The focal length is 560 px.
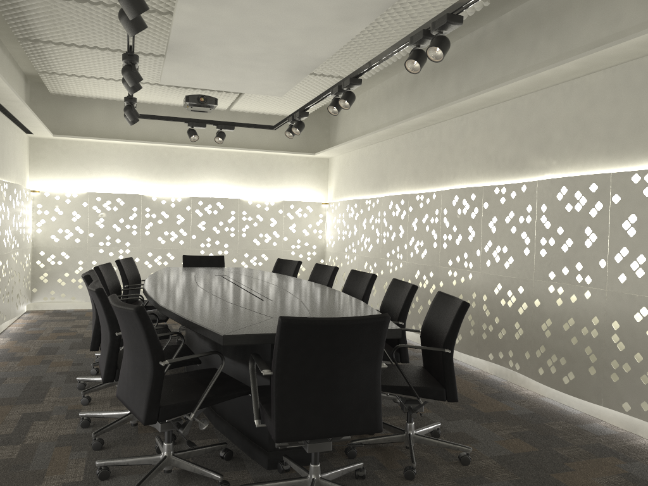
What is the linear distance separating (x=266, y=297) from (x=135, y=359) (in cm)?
112

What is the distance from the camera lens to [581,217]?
3.29 metres

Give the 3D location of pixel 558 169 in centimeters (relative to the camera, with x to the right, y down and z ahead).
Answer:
(150, -47, 359)

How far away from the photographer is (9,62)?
5.42 m

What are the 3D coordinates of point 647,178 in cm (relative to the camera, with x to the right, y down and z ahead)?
(171, -34, 296)

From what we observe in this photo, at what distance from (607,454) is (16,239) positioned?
5.47m

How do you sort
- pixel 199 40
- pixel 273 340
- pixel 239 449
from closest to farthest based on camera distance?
pixel 273 340 < pixel 239 449 < pixel 199 40

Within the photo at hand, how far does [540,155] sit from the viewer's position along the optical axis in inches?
148

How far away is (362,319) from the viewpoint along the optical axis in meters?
1.97

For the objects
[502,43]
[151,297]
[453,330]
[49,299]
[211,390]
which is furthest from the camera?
[49,299]

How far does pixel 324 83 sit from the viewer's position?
5.55 metres

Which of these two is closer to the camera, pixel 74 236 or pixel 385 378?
pixel 385 378

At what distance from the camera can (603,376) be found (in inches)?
123

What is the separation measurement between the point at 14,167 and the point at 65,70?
46.0 inches

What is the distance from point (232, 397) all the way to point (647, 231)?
2.23 m

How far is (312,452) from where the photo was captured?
2104 millimetres

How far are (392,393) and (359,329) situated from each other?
2.11 feet

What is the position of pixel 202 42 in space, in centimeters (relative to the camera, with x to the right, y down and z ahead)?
(-72, -120, 336)

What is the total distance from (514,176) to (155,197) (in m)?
4.49

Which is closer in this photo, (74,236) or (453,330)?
(453,330)

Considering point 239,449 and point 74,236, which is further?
point 74,236

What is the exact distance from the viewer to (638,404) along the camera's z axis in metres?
2.93

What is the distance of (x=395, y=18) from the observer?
379cm
